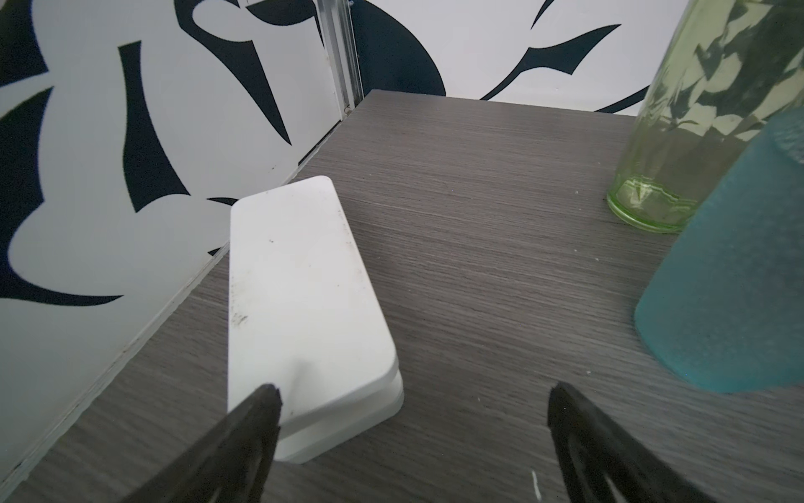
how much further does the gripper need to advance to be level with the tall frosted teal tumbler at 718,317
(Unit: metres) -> About 0.03 metres, forward only.
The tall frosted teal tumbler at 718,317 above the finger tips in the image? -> Yes.
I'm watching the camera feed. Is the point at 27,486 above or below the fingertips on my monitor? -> The point at 27,486 appears below the fingertips in the image.
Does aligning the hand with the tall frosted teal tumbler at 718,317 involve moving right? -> Yes.
